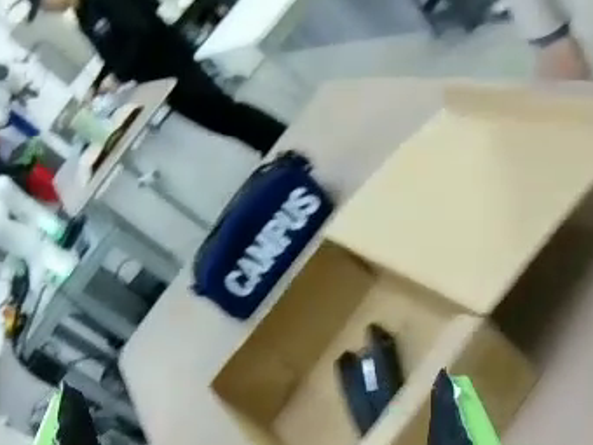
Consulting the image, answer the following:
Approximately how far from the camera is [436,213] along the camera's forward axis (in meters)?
0.505

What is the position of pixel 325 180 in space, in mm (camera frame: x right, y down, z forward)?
(40, -57, 869)

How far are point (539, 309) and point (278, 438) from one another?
278 millimetres

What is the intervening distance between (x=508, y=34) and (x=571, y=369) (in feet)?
7.527

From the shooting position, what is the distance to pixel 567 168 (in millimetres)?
437

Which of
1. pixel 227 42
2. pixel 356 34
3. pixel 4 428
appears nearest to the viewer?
pixel 4 428

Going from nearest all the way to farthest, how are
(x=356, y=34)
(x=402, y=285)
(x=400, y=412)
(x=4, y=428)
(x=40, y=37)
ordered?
1. (x=400, y=412)
2. (x=402, y=285)
3. (x=4, y=428)
4. (x=356, y=34)
5. (x=40, y=37)

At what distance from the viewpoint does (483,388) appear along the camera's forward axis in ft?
1.335

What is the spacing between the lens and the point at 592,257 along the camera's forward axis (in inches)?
18.04

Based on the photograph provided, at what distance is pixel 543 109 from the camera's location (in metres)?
0.494

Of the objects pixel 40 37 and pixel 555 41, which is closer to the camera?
pixel 555 41

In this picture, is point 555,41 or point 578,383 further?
point 555,41

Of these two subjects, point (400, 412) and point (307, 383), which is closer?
point (400, 412)

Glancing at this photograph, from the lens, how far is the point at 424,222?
1.668 feet

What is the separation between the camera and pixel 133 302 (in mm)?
2601

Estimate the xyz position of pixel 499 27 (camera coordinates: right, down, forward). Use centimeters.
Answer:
(87.1, -81.9, 251.9)

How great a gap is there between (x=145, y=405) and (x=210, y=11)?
435.3cm

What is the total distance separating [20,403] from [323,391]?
7.503 feet

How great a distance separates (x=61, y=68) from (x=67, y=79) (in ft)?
0.360

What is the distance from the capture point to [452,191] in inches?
20.25

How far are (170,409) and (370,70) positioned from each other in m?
2.701

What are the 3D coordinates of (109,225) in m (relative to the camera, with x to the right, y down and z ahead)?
(-0.689, 0.015, 2.273)

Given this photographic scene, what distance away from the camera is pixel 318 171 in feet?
2.958
